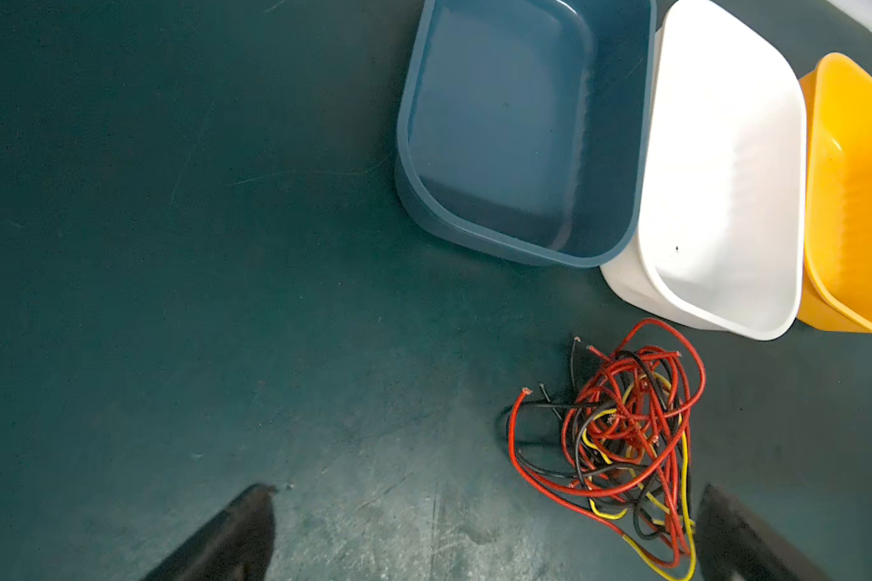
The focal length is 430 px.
Q: Which way and how far, horizontally and vertically, to line the fingers up with the blue bin at (525, 107)?
Options: left by 3.9 cm, down by 4.3 cm | left by 3.9 cm, up by 4.3 cm | right by 3.9 cm, up by 4.3 cm | right by 3.9 cm, down by 4.3 cm
A: right by 3.9 cm, up by 4.3 cm
Q: Sideways move to line up with the white bin at (708, 266), please.
Options: left by 21.0 cm | right by 21.0 cm
A: right by 21.0 cm
